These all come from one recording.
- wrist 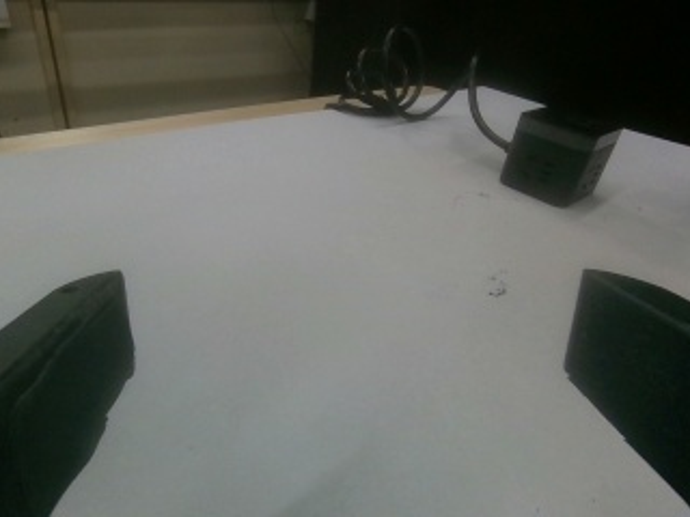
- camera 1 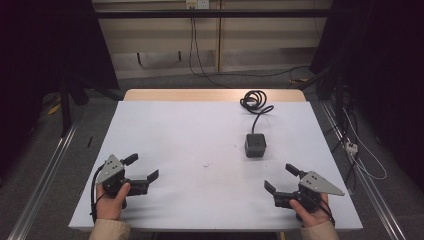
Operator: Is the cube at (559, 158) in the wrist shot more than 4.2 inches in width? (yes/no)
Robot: no
